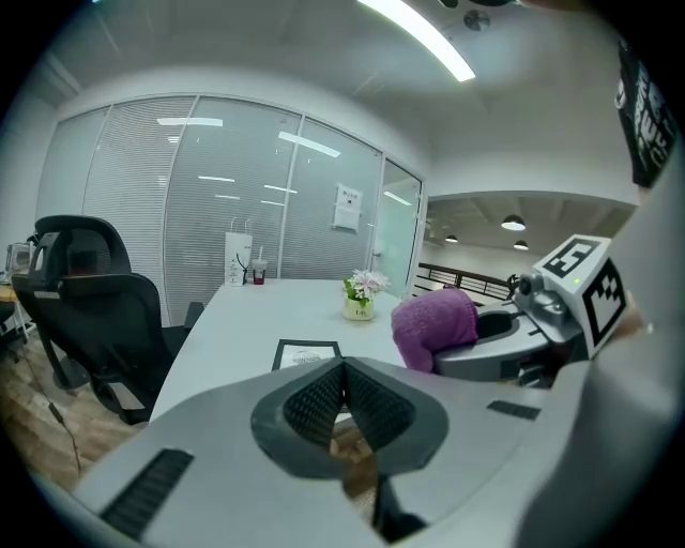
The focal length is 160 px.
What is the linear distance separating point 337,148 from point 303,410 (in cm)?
220.9

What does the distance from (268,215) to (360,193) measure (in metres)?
1.128

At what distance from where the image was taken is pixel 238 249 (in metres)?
0.771

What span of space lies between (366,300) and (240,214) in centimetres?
143.5

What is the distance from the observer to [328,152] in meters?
1.574

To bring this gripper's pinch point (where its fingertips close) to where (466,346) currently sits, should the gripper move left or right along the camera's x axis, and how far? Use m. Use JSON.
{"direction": "right", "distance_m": 0.100}

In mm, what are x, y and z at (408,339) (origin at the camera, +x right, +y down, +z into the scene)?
(54, 53, 122)

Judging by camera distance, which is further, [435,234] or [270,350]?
[435,234]

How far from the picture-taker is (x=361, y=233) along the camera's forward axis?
199.6 cm

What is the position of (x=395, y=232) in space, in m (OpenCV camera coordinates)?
(0.818, -0.652, 2.371)

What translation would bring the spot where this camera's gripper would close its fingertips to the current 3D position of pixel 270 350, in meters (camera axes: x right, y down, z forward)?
(-0.182, 0.129, 0.241)

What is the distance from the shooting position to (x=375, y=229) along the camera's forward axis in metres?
2.074

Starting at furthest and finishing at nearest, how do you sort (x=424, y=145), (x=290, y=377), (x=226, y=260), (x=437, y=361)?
(x=424, y=145) > (x=226, y=260) > (x=437, y=361) > (x=290, y=377)

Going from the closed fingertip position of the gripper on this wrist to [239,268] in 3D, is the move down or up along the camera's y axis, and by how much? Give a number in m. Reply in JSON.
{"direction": "up", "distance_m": 0.091}

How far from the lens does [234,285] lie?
0.792 m

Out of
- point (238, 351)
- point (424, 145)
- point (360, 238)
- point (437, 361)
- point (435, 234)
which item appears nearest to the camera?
point (437, 361)

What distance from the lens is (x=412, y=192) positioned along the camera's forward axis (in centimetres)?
245.0

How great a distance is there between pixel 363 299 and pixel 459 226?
13.615ft

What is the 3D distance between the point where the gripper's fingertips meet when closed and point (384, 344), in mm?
394

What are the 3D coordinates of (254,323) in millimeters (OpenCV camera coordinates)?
(-275, 153, 458)

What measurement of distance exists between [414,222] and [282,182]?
2.160m

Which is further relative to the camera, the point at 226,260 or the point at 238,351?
the point at 226,260

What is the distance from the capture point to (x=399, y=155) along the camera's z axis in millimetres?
2105

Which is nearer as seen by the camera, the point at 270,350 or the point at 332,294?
the point at 270,350

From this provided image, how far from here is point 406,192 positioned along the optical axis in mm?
2384

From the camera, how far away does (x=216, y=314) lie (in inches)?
18.26

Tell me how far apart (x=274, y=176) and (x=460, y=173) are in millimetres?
2747
